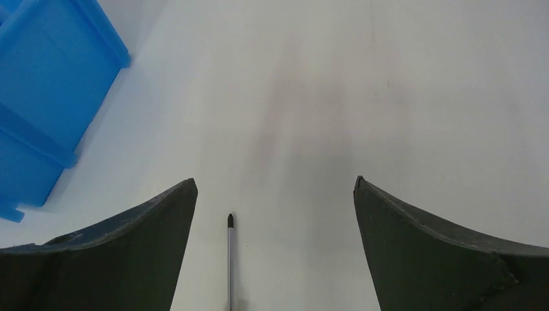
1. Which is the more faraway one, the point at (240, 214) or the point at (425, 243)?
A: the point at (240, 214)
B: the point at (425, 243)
A: the point at (240, 214)
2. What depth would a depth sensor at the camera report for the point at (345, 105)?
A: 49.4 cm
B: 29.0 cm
B: 29.0 cm
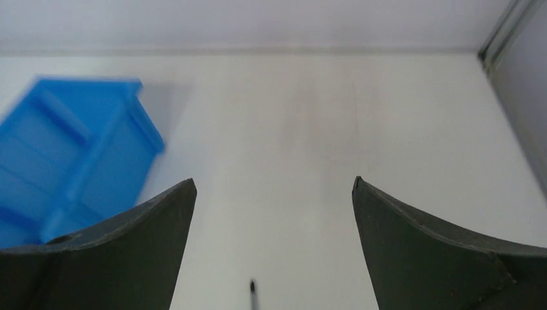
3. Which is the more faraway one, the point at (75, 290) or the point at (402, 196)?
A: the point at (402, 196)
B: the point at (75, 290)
A: the point at (402, 196)
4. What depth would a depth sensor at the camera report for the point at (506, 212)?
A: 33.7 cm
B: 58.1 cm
A: 33.7 cm
